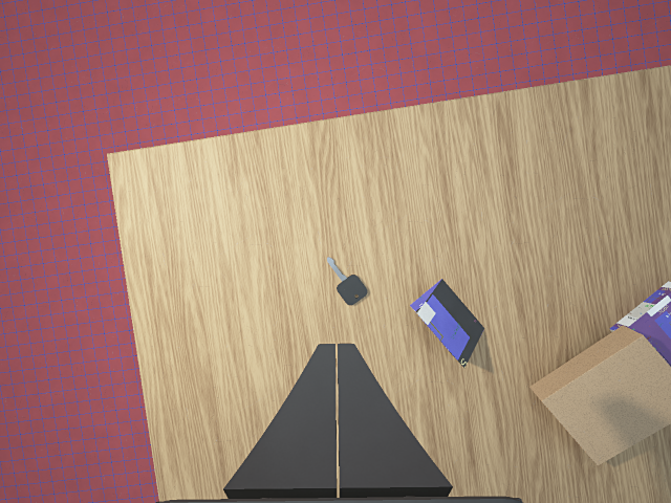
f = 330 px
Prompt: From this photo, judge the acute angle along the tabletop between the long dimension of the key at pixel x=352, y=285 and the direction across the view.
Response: about 54°

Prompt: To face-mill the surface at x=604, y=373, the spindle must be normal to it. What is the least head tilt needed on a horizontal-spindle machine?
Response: about 82°

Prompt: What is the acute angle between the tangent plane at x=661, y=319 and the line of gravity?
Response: about 90°

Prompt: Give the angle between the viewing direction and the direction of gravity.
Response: about 3°

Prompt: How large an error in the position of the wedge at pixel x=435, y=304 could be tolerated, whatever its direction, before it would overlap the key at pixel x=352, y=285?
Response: about 4.7 centimetres

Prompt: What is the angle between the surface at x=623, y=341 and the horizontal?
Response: about 89°

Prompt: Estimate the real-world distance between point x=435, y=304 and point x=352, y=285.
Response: about 8.5 centimetres

